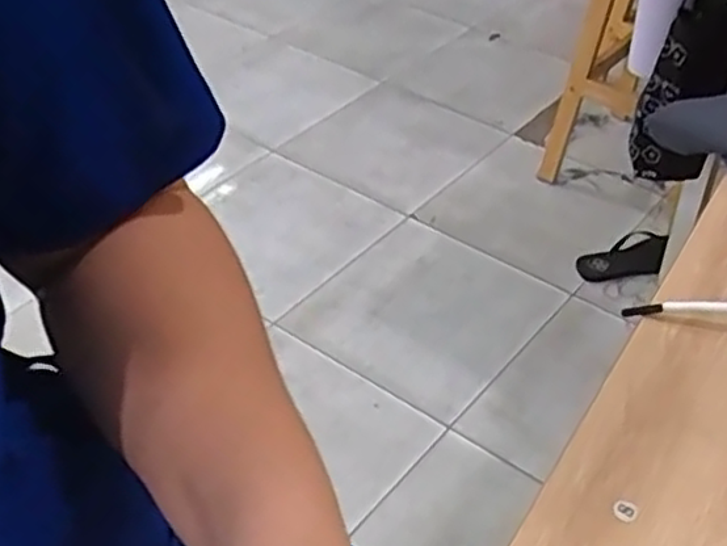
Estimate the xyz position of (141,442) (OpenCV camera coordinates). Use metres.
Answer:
(-0.075, 0.058, 0.289)

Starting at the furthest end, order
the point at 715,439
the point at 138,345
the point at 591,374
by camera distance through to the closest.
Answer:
1. the point at 591,374
2. the point at 715,439
3. the point at 138,345

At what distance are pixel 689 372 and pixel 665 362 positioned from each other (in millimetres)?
14

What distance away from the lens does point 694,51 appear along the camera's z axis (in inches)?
45.22

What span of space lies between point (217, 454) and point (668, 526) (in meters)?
0.223

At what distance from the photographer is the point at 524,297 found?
5.251ft

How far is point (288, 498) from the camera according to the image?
0.230 meters

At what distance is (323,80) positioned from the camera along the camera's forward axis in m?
2.221

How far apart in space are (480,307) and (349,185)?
1.529ft

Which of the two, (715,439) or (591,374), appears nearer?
(715,439)

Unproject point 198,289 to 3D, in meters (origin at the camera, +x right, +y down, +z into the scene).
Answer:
(-0.062, 0.007, 0.326)

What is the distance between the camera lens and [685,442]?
387mm

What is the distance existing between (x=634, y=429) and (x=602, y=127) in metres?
1.744

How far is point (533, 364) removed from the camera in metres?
1.453

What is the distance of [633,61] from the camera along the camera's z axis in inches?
52.24

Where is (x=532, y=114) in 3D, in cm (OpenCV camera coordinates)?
(43.8, -40.7, 212.3)

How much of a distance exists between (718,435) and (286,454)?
0.245 m

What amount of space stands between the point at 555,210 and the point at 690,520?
1491 millimetres

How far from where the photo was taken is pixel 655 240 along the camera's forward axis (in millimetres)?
1625

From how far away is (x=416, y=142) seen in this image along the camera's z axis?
6.613ft

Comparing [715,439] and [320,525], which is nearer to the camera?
[320,525]

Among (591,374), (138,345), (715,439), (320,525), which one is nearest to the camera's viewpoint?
(320,525)
